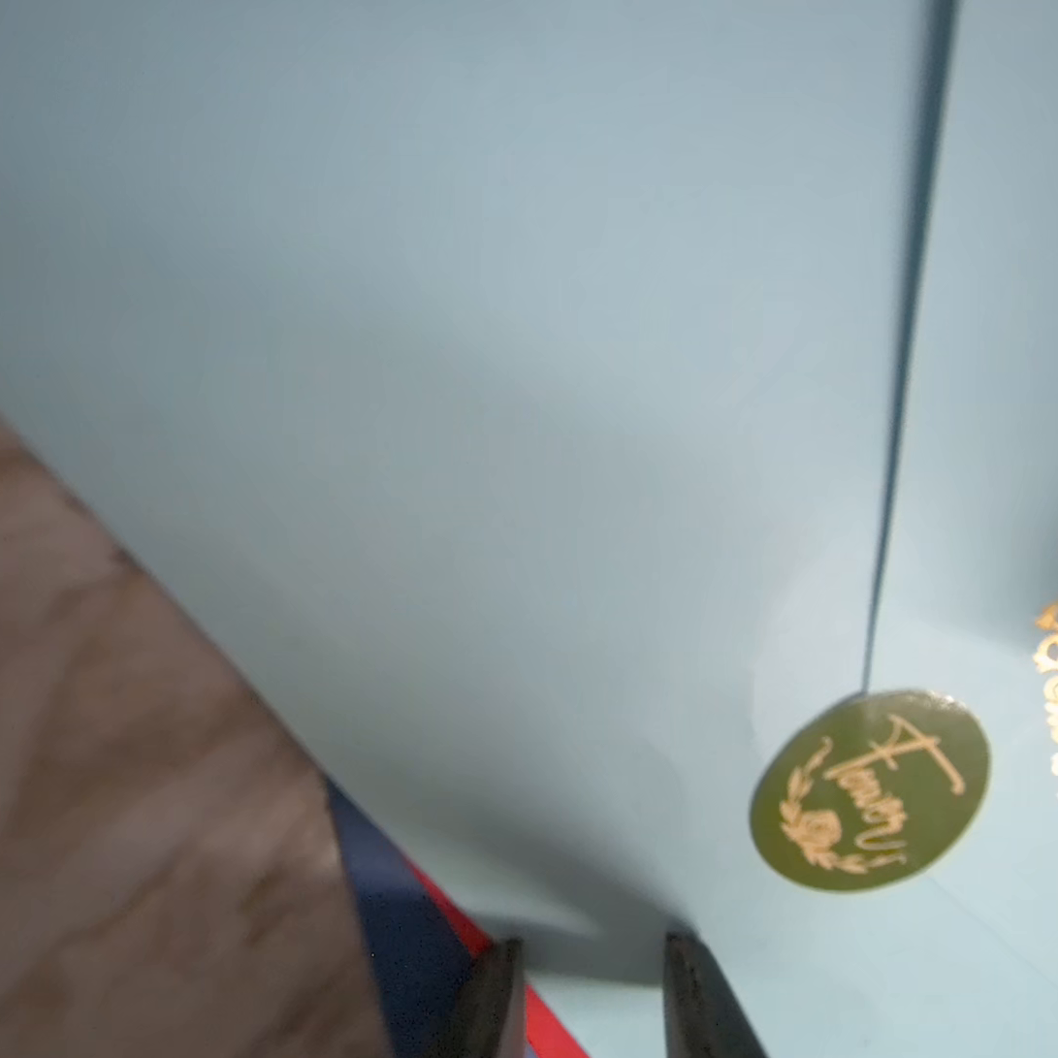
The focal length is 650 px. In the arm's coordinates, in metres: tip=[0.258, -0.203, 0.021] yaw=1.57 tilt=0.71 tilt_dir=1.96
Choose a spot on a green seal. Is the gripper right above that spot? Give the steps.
Green seal: pixel (870, 793)
Spot straight below the gripper: (595, 968)
Gap right in the picture ≈ 0.028 m
Gap up in the picture ≈ 0.027 m
Picture right, in the arm's axes = (cos(yaw), sin(yaw)) = (cos(1.57), sin(1.57)) = (0.001, 1.000)
Picture up, in the arm's axes = (-sin(yaw), cos(yaw)) = (-1.000, 0.001)
Move = gap right * picture right + gap up * picture up = 0.028 * (0.001, 1.000) + 0.027 * (-1.000, 0.001) = (-0.027, 0.028) m
Goal = tip + move = (0.258, -0.203) + (-0.027, 0.028) = (0.231, -0.175) m
Distance to move = sqrt((-0.027)^2 + 0.028^2) = 0.039 m
Lined up (within 0.02 m)? 0.039 >= 0.02, so no
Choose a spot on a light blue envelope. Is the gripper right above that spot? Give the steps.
Light blue envelope: pixel (430, 304)
Spot straight below the gripper: (595, 968)
Gap right in the picture ≈ -0.027 m
Gap up in the picture ≈ 0.081 m
Picture right, in the arm's axes = (cos(yaw), sin(yaw)) = (cos(1.57), sin(1.57)) = (0.001, 1.000)
Picture up, in the arm's axes = (-sin(yaw), cos(yaw)) = (-1.000, 0.001)
Move = gap right * picture right + gap up * picture up = -0.027 * (0.001, 1.000) + 0.081 * (-1.000, 0.001) = (-0.081, -0.027) m
Goal = tip + move = (0.258, -0.203) + (-0.081, -0.027) = (0.177, -0.230) m
Distance to move = sqrt((-0.081)^2 + (-0.027)^2) = 0.085 m
Lined up (within 0.02 m)? 0.085 >= 0.02, so no
